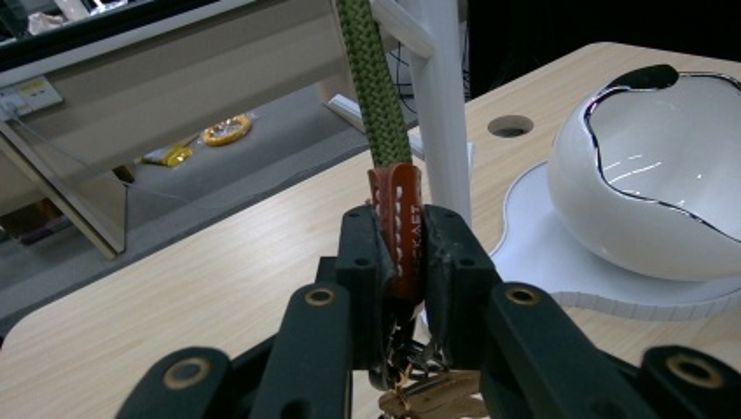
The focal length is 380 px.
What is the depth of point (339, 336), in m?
0.060
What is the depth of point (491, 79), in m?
1.435
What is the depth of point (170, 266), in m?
0.370
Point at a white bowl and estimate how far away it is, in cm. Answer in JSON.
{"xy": [644, 161], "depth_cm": 27.2}
